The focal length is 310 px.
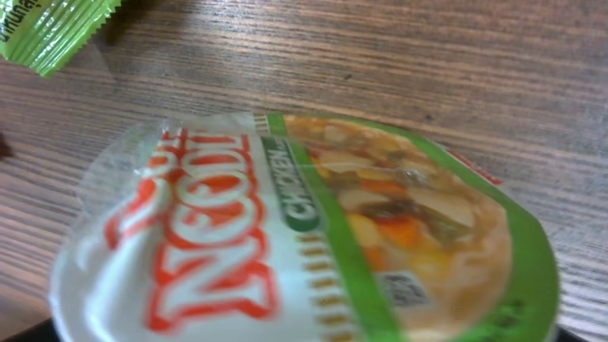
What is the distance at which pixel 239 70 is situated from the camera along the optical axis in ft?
0.373

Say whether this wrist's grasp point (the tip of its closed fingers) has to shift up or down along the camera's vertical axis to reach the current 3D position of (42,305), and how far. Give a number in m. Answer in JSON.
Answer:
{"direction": "down", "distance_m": 0.058}

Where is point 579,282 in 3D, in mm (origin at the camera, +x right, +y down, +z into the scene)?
(98, 40, 108)

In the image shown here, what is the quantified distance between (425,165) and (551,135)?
0.125 feet

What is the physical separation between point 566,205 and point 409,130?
0.186 feet

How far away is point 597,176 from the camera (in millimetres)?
95

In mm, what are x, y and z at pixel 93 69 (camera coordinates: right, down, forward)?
(-89, -43, 131)

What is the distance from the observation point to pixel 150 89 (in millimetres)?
127

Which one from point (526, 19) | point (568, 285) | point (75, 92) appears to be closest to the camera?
point (526, 19)

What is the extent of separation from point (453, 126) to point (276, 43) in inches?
2.60

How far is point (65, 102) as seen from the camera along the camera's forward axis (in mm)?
141

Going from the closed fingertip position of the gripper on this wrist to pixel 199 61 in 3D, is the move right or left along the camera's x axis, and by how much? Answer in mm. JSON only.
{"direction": "left", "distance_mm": 38}

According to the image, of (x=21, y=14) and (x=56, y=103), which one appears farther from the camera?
(x=56, y=103)

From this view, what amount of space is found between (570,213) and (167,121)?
153 mm

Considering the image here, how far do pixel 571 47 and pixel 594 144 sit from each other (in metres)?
0.030

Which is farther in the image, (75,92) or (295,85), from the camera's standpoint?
(75,92)

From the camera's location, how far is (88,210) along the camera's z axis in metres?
0.162

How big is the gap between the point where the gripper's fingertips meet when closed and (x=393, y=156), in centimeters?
5.1

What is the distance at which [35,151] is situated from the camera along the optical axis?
15.7cm

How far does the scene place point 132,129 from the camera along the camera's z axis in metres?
0.136

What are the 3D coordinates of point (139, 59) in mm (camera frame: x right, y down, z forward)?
(-65, -45, 123)

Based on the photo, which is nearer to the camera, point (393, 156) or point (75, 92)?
point (393, 156)

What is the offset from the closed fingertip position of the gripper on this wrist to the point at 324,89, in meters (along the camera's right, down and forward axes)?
(0.008, -0.063, 0.013)

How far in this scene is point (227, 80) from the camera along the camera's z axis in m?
0.116

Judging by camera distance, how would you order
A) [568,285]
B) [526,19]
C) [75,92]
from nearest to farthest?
[526,19] < [568,285] < [75,92]

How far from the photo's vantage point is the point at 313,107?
111 millimetres
